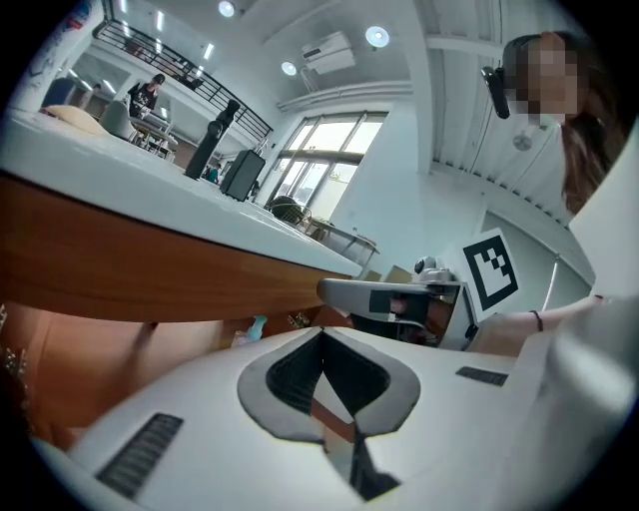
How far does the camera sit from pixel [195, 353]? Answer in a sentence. Seen from the camera, pixel [195, 353] lies at a depth of 0.241 meters.
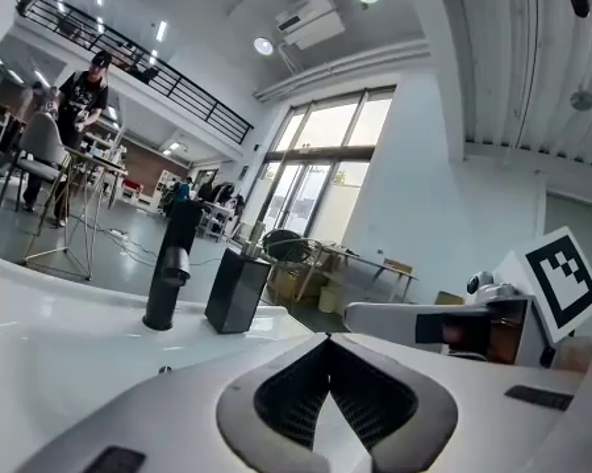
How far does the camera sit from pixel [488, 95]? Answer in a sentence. Seen from the camera, pixel [488, 95] lies at a depth of 1.108 meters.
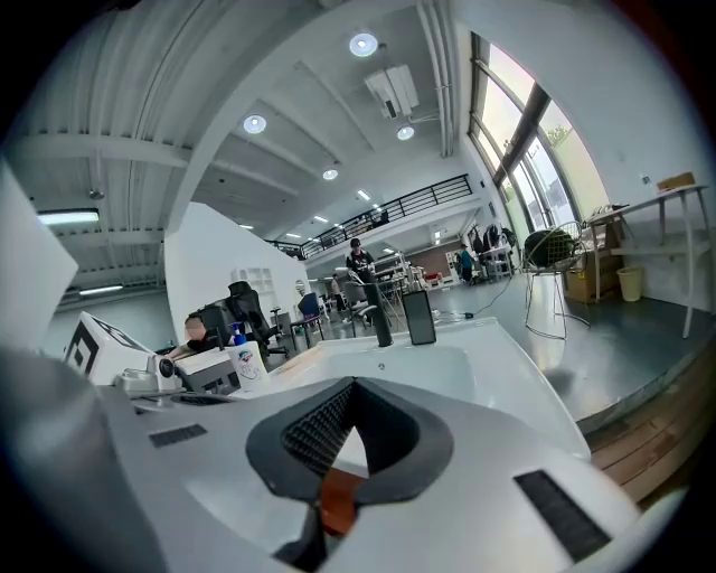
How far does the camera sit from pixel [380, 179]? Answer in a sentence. Seen from the camera, pixel [380, 179] lies at a depth of 5.861 meters.
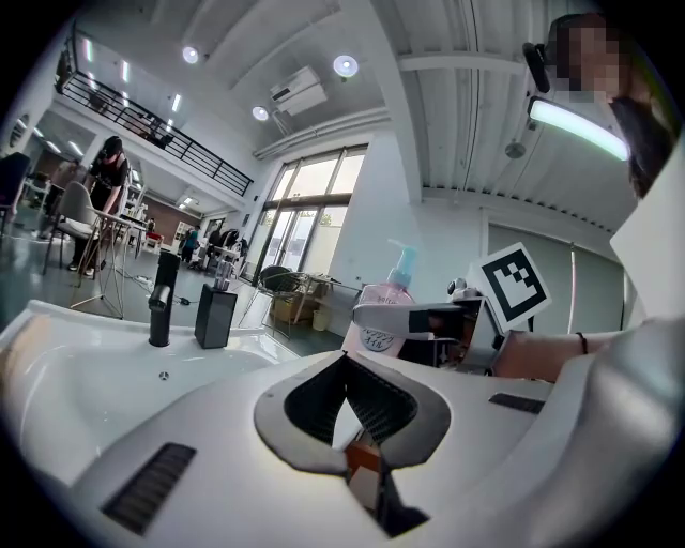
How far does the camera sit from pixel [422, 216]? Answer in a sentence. Seen from the camera, pixel [422, 216] lies at a depth of 2.284 meters.
